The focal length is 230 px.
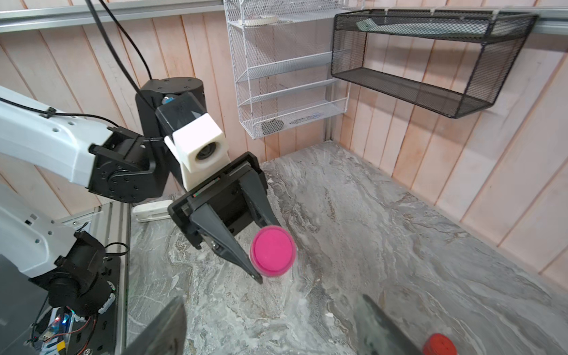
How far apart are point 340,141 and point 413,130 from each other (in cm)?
29.4

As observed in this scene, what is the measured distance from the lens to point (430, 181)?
62.5cm

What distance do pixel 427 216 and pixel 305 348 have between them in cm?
41.3

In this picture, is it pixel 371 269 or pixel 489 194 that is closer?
pixel 371 269

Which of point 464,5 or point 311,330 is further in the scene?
point 464,5

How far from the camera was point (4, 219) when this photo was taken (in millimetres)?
274

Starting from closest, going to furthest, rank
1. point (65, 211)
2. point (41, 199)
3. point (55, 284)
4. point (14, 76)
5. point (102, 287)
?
point (55, 284) < point (102, 287) < point (14, 76) < point (41, 199) < point (65, 211)

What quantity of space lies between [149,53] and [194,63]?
0.351ft

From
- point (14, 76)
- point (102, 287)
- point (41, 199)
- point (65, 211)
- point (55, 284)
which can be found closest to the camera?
point (55, 284)

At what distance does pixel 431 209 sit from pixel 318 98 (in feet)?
1.562

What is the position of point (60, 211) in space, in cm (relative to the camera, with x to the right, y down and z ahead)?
(-63.6, 8.9, 61.3)

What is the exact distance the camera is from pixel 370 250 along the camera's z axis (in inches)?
19.92

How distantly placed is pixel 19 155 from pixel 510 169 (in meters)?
0.783

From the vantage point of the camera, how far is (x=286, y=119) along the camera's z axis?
0.682 metres

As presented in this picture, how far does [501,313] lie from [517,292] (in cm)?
6.3

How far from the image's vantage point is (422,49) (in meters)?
0.557

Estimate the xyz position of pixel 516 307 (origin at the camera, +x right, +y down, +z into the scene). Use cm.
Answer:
(39.4, 20.6, 40.8)

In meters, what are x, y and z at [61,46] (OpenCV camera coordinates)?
(-0.484, -0.265, 0.472)

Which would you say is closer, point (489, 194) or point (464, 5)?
point (464, 5)

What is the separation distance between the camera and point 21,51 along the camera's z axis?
0.446m

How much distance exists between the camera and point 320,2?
1.919 feet

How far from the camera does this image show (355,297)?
429 mm

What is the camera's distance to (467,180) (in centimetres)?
55.0
